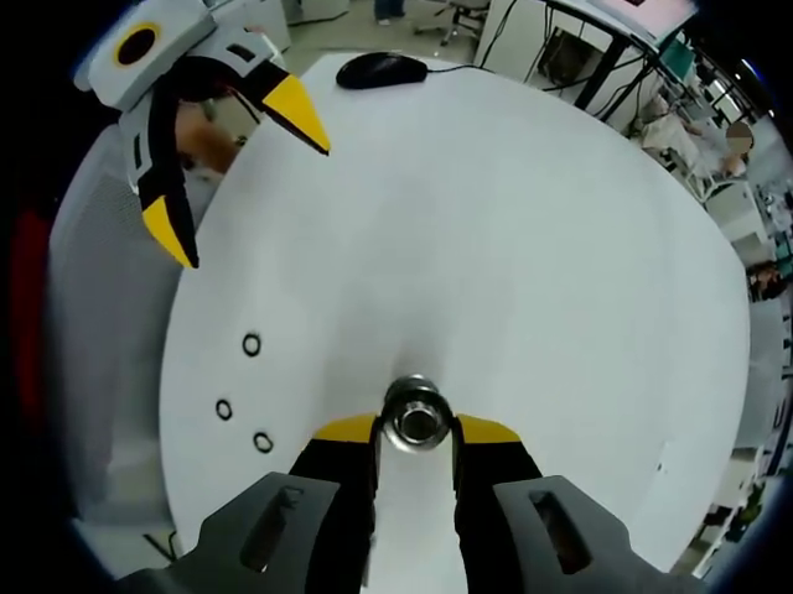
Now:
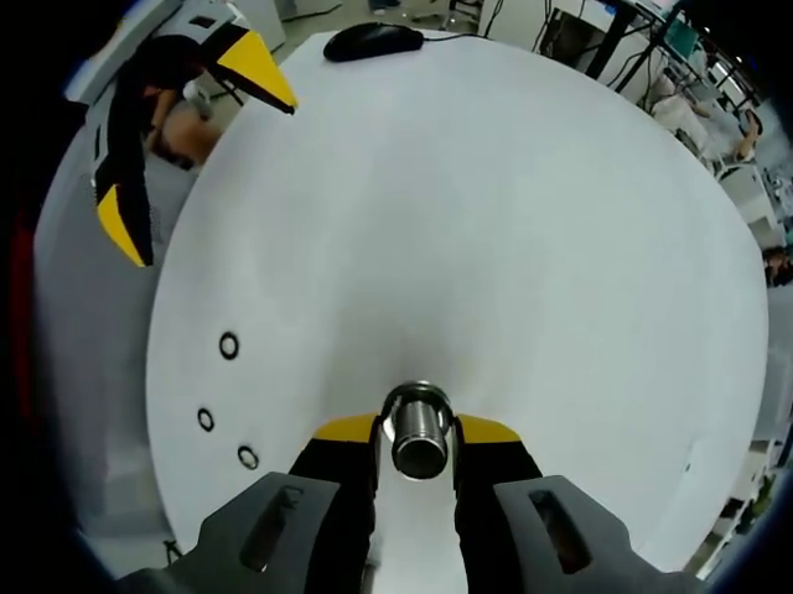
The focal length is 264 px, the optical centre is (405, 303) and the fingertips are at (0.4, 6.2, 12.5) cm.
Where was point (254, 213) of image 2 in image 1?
[274, 227]
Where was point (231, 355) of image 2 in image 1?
[254, 353]
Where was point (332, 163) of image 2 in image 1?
[344, 188]
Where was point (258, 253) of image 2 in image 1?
[277, 263]
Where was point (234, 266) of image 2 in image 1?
[255, 274]
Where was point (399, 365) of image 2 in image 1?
[400, 365]
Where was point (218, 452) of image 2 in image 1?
[234, 439]
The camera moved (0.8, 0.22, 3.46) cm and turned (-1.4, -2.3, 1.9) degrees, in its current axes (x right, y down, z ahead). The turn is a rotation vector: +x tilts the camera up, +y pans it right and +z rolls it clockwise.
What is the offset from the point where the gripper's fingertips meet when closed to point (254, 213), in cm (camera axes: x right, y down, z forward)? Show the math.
Match in image 1: (274, 227)
Lens distortion: too large to triangulate
Depth ≈ 16.0 cm
Right of the camera ≈ -10.9 cm
Down from the camera ≈ -6.5 cm
Offset = (right, down, depth) - fingertips = (-10.9, -6.5, 16.0) - (0.4, 6.2, 12.5) = (-11.3, -12.7, 3.5) cm
Between the fingers? no
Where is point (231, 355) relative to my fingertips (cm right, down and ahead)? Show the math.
Match in image 1: (254, 353)
Lens distortion: too large to triangulate
Depth ≈ 14.6 cm
Right of the camera ≈ -11.6 cm
Down from the camera ≈ 3.5 cm
Offset = (right, down, depth) - fingertips = (-11.6, 3.5, 14.6) - (0.4, 6.2, 12.5) = (-12.0, -2.7, 2.1) cm
Between the fingers? no
